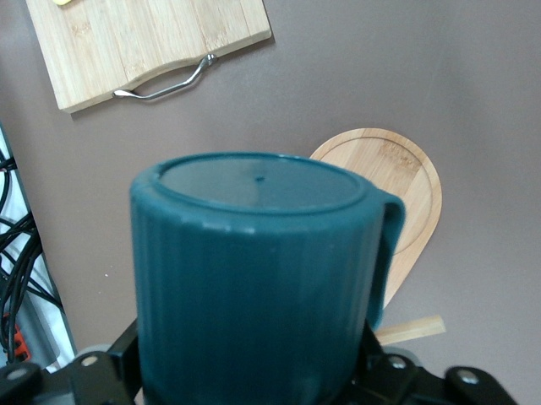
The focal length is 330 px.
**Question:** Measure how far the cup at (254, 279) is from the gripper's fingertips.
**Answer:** 9.5 cm.

